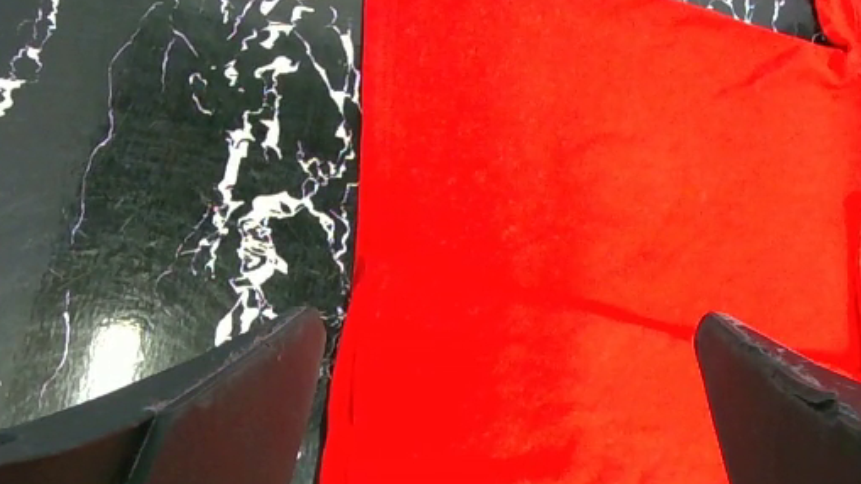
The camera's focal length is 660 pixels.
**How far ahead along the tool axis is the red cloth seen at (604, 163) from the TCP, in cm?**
~23.3 centimeters

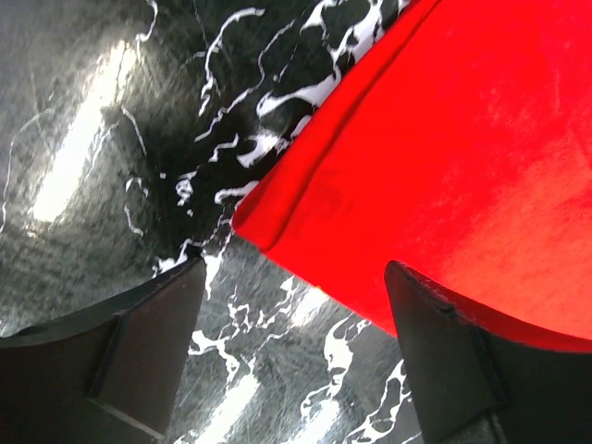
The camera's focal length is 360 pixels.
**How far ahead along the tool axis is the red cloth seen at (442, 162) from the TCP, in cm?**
~4.1 centimeters

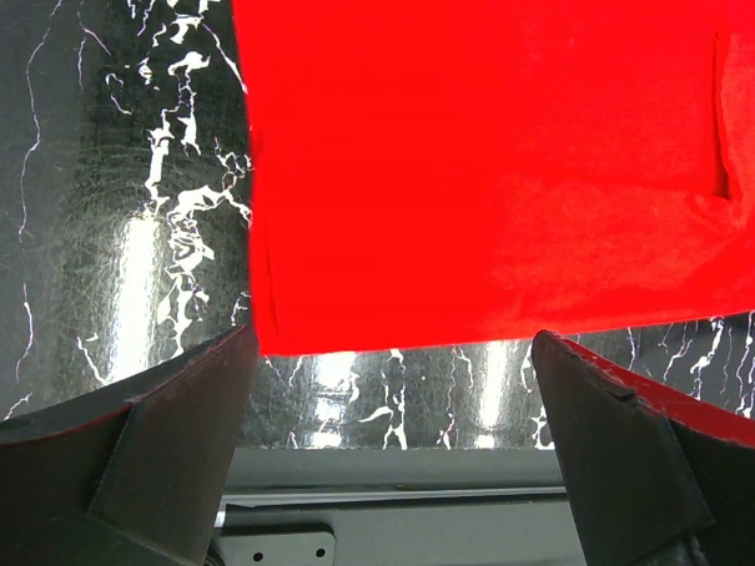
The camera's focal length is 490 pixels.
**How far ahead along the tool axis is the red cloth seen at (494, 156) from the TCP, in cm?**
~20.2 centimeters

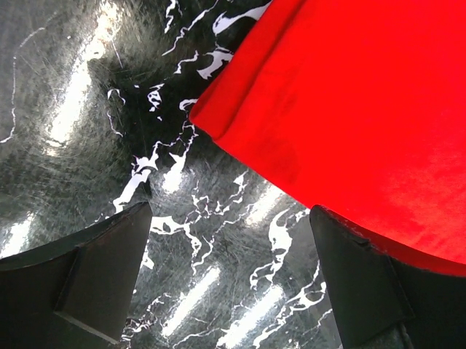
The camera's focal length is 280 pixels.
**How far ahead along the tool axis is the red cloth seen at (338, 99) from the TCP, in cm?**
~4.3 centimeters

